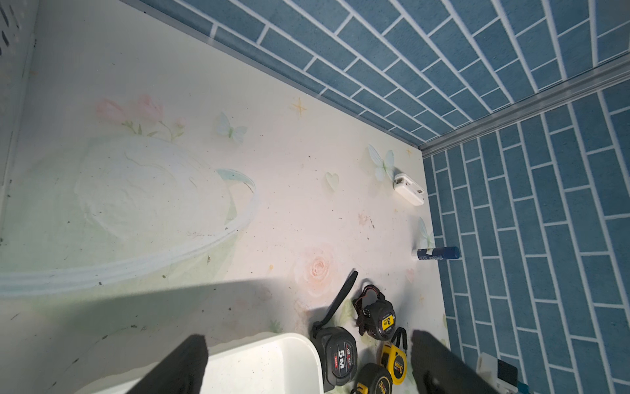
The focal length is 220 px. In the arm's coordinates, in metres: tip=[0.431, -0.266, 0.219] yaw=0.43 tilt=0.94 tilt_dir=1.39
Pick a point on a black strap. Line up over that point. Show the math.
Black strap: pixel (346, 288)
Where the gripper would land: (196, 296)
Error right in the image ≈ 0.246 m
Error up in the image ≈ -0.001 m
Image right, in the arm's axes = (cos(yaw), sin(yaw)) = (cos(0.43), sin(0.43)) = (0.909, 0.417)
Image up, in the arm's axes = (-sin(yaw), cos(yaw)) = (-0.417, 0.909)
Move = error right · image right + error up · image up = 0.246 · (0.909, 0.417) + (-0.001) · (-0.417, 0.909) = (0.224, 0.102) m
Goal = tip + move = (0.431, -0.266) + (0.224, 0.102) = (0.655, -0.164) m
Distance to move = √(0.224² + 0.102²) = 0.246 m
Lined up before the move (within 0.02 m)? 0.246 ≥ 0.02, so no
